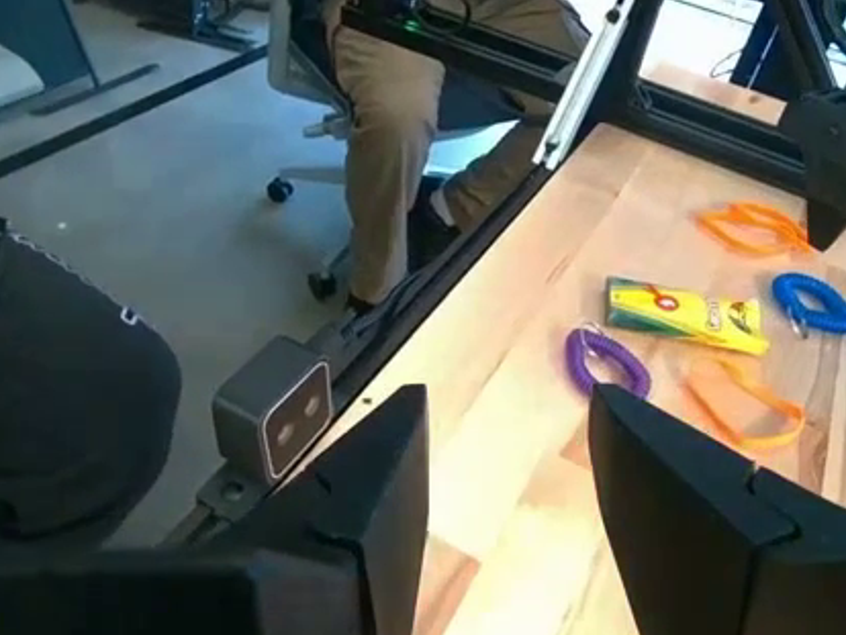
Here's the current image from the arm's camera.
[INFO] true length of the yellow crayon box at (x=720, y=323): 0.095 m.
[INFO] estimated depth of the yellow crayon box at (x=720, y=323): 0.394 m.
